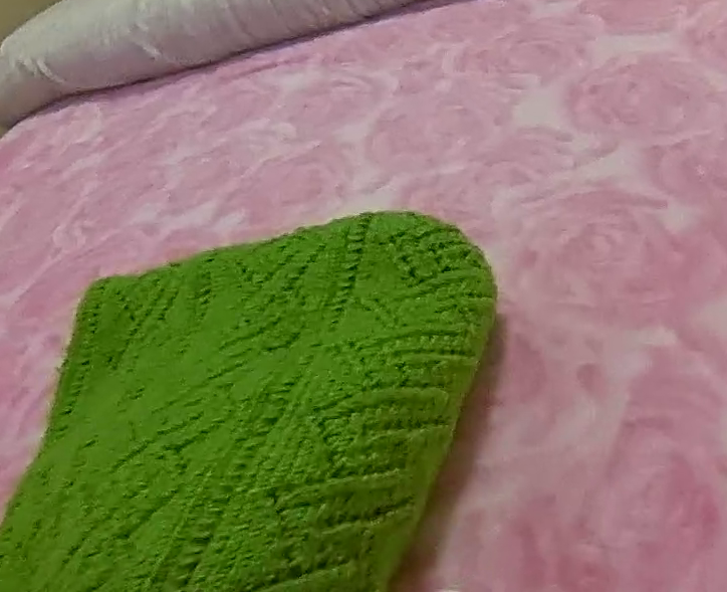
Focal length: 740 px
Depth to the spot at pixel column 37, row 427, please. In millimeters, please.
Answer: It's roughly 396 millimeters from the lens.
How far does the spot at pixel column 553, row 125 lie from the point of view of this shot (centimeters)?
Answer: Somewhere near 47.0 centimeters.
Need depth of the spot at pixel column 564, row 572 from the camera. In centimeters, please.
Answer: Roughly 21.4 centimeters.
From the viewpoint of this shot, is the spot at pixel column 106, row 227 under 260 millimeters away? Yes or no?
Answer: No.
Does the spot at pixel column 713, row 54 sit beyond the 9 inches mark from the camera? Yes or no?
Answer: Yes.
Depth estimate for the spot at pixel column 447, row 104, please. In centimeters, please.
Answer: Around 55.0 centimeters.
